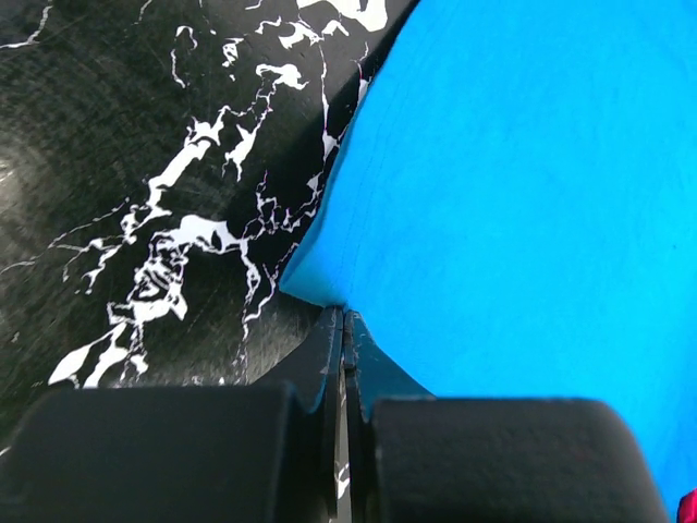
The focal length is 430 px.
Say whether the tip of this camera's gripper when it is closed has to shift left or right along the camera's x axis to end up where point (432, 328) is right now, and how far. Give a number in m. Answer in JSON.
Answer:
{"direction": "right", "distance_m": 0.050}

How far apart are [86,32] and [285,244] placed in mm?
106

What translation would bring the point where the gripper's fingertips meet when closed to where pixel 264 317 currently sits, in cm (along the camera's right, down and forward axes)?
(-3.7, 0.4, 4.2)

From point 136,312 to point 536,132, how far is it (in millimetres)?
253

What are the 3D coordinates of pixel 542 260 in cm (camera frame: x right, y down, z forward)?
(13.4, -0.3, 29.5)

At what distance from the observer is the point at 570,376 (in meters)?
0.33

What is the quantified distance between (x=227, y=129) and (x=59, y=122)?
0.190 feet

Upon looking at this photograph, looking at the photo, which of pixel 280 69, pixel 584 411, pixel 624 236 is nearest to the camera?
pixel 584 411

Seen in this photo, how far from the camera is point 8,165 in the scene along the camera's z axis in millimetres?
137

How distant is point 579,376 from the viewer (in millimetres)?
340

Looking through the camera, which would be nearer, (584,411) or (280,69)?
(584,411)

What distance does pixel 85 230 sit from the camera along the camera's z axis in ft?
0.49

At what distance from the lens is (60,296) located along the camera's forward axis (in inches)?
5.85

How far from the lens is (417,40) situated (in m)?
0.22

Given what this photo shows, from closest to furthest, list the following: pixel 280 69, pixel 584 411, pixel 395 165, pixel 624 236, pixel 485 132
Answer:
pixel 584 411, pixel 280 69, pixel 395 165, pixel 485 132, pixel 624 236

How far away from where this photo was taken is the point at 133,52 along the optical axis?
152 millimetres

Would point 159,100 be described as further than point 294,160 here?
No

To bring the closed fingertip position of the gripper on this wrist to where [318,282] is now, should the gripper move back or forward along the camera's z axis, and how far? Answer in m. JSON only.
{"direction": "forward", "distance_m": 0.051}

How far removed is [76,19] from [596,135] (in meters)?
0.32

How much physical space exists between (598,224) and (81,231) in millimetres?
341

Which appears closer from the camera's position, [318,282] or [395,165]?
[318,282]

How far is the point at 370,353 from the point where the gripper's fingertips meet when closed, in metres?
0.05

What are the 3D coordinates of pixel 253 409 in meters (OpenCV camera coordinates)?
(-0.007, 0.011, 0.032)

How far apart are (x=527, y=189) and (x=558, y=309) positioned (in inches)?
3.84

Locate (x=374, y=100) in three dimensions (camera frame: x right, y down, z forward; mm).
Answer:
(12, -81, 208)

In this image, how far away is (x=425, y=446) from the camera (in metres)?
0.03

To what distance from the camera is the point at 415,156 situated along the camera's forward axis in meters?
0.23
